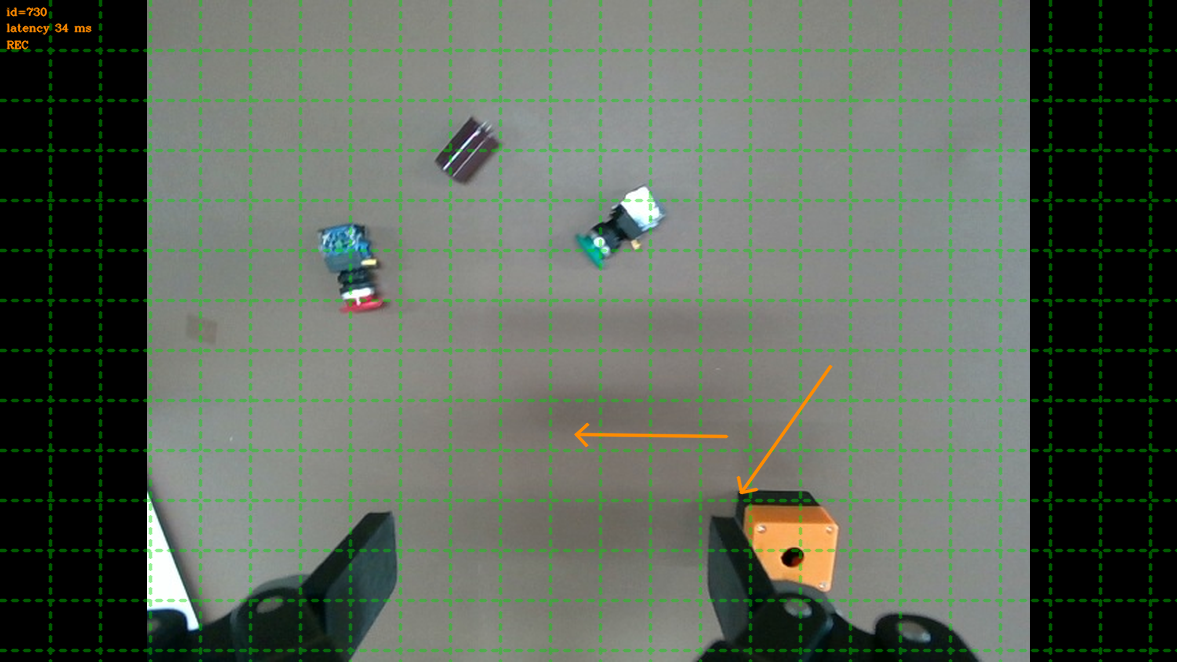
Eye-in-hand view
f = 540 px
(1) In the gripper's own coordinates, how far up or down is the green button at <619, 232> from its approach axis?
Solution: A correction of 11.2 cm up.
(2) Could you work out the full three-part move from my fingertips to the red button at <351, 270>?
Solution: To get to the red button at <351, 270>: 20.6 cm to the left, 8.0 cm up and 33.8 cm forward.
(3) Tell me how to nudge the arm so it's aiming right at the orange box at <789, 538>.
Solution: It needs 19.9 cm to the right and 17.1 cm down.
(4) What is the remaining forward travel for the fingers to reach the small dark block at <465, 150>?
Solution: About 32.4 cm.
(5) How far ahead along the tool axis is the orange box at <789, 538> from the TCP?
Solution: Around 31.5 cm to go.
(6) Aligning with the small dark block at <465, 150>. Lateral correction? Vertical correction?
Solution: Adjust 9.7 cm to the left and 18.4 cm up.
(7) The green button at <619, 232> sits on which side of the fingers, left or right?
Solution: Looks like right.
